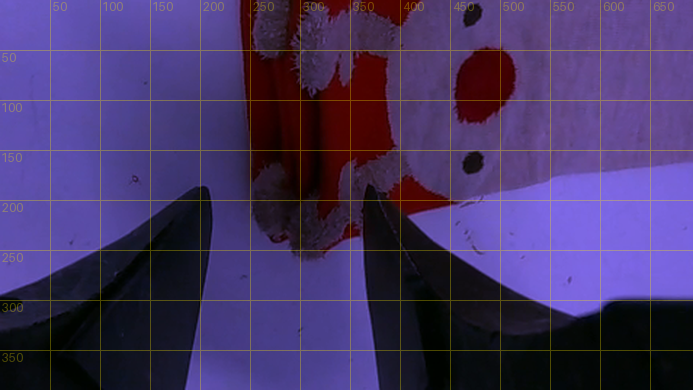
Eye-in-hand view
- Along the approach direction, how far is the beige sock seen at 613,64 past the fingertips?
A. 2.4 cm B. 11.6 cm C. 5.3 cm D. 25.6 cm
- C
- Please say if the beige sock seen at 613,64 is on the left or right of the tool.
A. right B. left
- A
